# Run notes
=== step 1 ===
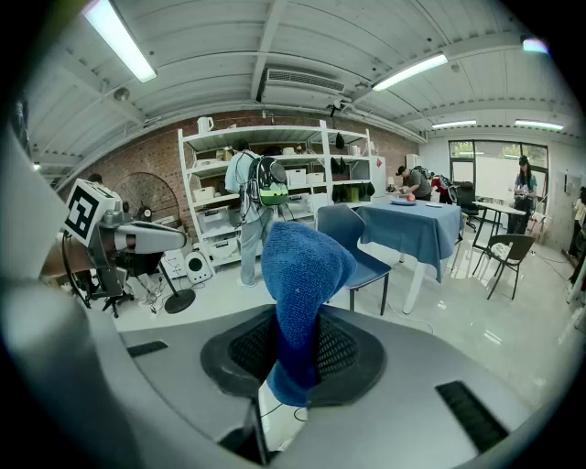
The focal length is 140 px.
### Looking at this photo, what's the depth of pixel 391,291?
1.09 metres

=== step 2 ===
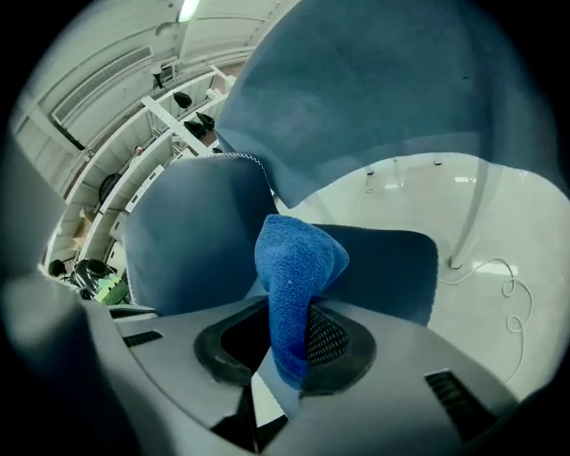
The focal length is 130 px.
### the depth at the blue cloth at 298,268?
0.09 metres

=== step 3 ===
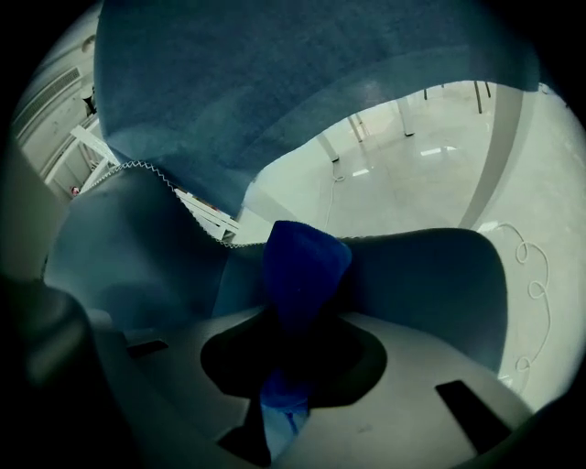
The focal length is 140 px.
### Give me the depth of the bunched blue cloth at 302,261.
0.09 metres

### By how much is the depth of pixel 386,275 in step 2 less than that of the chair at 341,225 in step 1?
0.88 metres

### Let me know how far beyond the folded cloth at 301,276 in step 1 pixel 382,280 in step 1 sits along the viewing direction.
1.17 metres

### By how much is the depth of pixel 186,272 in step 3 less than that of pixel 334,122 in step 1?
2.21 metres

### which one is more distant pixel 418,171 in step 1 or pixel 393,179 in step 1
pixel 393,179 in step 1

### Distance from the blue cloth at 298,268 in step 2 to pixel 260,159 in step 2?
0.33 metres

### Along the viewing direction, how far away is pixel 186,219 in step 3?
0.21 metres

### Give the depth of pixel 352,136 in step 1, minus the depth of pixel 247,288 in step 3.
1.89 metres

